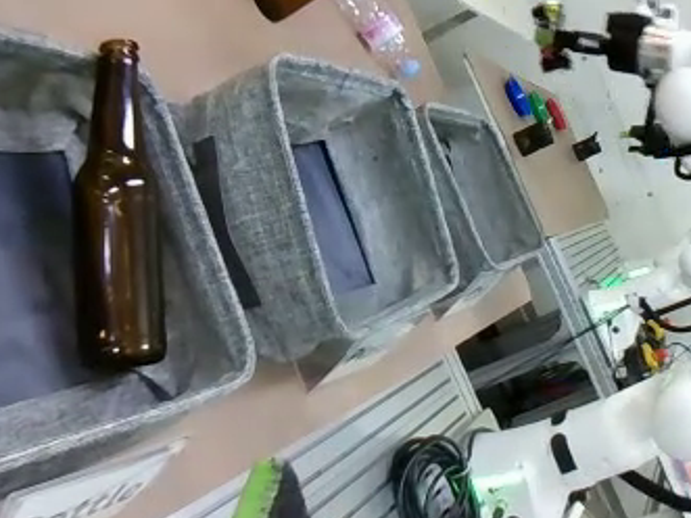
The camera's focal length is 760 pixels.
What's the camera depth reading for the point at [414, 339]?
Options: 0.38 m | 0.17 m | 1.78 m | 0.82 m
0.82 m
Give me the depth of the point at [422, 195].
Options: 0.79 m | 0.39 m | 0.56 m | 1.11 m
0.79 m
Work out how far the point at [623, 105] is from the point at [614, 303].
Options: 1.69 m | 8.11 m | 3.70 m
1.69 m
Between the point at [681, 197] and the point at [666, 278], which is further from where the shot was taken?
Options: the point at [681, 197] | the point at [666, 278]
the point at [681, 197]
Compare the depth of the point at [623, 105] and the point at [9, 299]. Which is farther?
Options: the point at [9, 299] | the point at [623, 105]
the point at [623, 105]
The point at [614, 303] is how far from the camera?
Options: 0.51 m | 1.26 m | 1.99 m | 0.80 m
1.99 m
What is the direct line distance between the point at [9, 299] and the point at [414, 339]?
Options: 1.24 m | 0.78 m | 0.49 m | 1.97 m
0.49 m
